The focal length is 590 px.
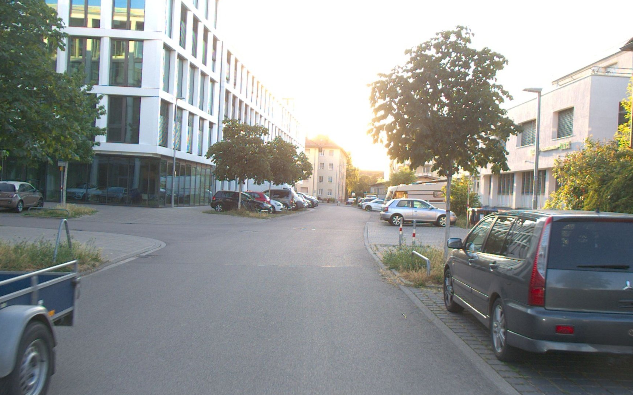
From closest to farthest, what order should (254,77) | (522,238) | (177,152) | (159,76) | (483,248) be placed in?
(522,238) → (483,248) → (159,76) → (177,152) → (254,77)

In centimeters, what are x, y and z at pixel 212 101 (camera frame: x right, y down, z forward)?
(-888, -785, 5060)

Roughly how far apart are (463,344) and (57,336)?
13.4 feet

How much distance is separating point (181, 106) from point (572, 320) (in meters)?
38.9

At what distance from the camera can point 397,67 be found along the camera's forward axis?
11552 mm

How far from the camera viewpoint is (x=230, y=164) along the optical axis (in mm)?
36352

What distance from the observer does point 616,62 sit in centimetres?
3682

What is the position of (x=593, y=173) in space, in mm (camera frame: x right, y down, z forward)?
(6541, -549, 13969)

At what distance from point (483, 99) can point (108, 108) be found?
3158 centimetres

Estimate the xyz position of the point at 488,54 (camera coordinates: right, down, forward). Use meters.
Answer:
(3.41, -2.70, 11.77)

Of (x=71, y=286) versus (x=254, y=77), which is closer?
(x=71, y=286)

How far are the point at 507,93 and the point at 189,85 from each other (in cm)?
3414

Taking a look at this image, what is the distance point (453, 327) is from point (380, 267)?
6.23m

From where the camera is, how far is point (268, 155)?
126 feet

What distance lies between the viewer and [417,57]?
11.7 m

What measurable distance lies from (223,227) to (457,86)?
701 inches

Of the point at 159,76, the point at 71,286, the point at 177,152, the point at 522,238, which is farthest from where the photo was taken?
the point at 177,152

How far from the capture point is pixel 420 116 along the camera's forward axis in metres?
10.9

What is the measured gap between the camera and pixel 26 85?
10.9 m

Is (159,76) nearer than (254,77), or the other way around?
(159,76)

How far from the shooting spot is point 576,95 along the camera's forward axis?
35.1 metres

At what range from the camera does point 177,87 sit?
42353 mm
